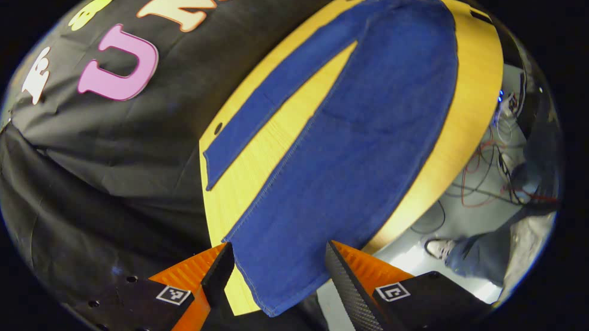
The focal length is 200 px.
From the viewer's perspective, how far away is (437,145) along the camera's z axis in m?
0.174

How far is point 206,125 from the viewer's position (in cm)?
76.4

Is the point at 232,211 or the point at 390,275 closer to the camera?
the point at 390,275

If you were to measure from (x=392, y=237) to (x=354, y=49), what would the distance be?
418 mm

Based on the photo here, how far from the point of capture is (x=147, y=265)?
1.372 feet

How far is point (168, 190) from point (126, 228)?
0.341 metres

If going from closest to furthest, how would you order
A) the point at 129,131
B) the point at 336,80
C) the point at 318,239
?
the point at 318,239, the point at 336,80, the point at 129,131

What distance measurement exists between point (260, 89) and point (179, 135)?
16.88 inches

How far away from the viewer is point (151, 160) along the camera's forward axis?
26.00 inches

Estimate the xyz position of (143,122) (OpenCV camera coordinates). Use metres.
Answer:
(-0.572, -0.192, 0.548)

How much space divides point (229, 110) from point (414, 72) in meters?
0.633

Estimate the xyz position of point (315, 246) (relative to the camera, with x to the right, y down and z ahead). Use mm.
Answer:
(28, 113, 218)

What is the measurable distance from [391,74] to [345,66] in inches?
4.60

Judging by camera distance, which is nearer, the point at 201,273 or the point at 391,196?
the point at 201,273

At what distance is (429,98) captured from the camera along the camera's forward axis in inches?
7.79

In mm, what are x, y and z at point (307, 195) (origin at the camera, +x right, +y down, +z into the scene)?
(19, 48, 265)

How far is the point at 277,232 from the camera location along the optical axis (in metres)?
0.268

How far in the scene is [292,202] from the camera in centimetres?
27.7

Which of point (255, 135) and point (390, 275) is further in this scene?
point (255, 135)

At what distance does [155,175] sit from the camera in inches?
27.77

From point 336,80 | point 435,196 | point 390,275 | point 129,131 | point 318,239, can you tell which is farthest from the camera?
point 129,131

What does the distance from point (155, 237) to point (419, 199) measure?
0.823 m

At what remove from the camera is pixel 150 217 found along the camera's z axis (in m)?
0.630
